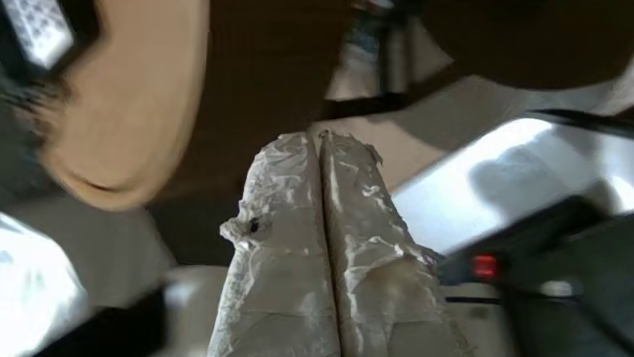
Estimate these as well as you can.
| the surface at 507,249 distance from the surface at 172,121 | 40.0 cm |
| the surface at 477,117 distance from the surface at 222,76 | 61.2 cm |
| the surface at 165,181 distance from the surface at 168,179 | 0.4 cm |
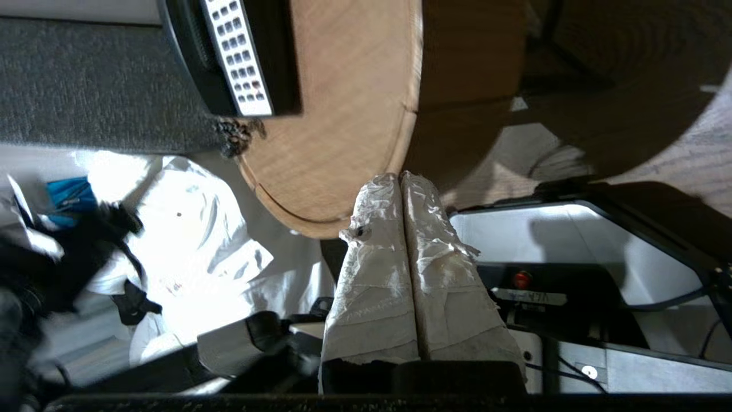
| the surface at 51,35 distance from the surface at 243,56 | 53.9 cm |
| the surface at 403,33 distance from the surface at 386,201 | 20.2 cm |
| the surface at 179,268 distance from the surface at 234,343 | 29.8 cm |
